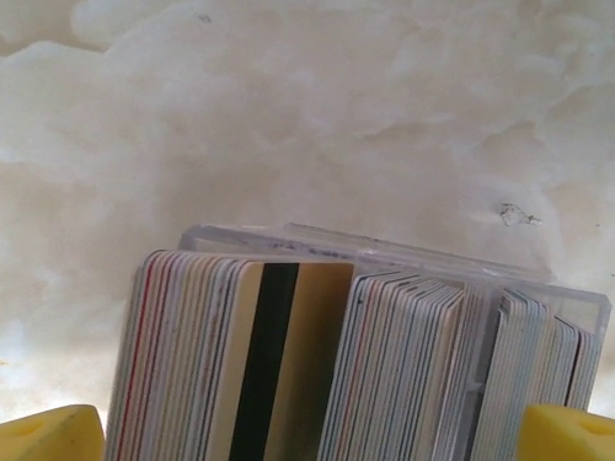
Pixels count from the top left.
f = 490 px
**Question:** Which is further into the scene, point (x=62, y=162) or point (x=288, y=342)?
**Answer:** point (x=62, y=162)

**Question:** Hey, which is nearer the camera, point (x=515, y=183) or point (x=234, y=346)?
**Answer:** point (x=234, y=346)

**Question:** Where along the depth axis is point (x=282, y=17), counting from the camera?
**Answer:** roughly 14.6 cm

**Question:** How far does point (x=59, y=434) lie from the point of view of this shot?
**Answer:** roughly 7.9 cm

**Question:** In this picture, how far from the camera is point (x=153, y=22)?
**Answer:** roughly 14.2 cm

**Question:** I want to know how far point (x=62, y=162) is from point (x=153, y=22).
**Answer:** roughly 4.8 cm

